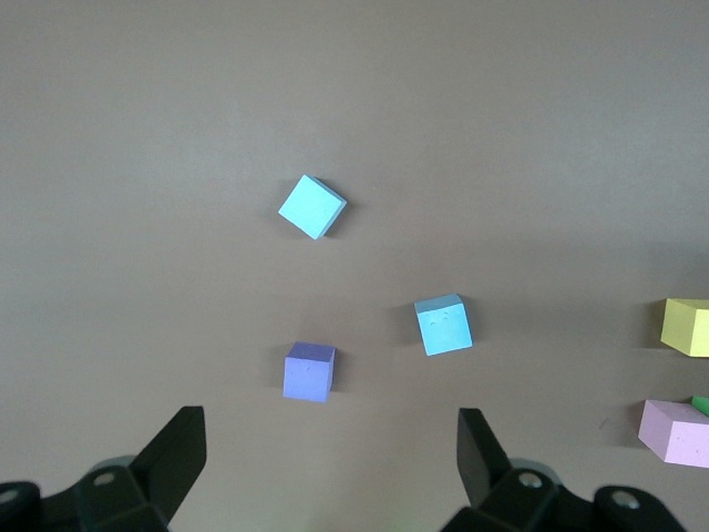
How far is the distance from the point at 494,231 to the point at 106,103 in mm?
572

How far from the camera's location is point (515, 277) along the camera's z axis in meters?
0.596

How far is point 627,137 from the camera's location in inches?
21.83

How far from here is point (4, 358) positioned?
68.2 cm

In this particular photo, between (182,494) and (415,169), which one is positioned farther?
(415,169)

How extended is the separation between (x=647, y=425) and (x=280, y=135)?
655 millimetres

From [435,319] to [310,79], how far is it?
360mm

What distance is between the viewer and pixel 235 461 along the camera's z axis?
0.681 metres

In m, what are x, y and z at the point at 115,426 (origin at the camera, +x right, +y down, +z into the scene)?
(-0.391, 0.251, 0.687)

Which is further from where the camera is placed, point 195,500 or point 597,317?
point 195,500

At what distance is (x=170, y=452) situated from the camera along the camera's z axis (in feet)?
0.404

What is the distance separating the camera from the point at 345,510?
0.681 meters

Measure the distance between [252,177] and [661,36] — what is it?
1.827 feet

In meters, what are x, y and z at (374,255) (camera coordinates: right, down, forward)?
(0.024, -0.022, 0.607)

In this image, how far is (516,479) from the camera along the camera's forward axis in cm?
10.6

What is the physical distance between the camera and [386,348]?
630 mm

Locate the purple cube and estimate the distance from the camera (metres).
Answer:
[309,371], 0.582 metres

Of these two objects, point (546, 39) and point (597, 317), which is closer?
point (546, 39)
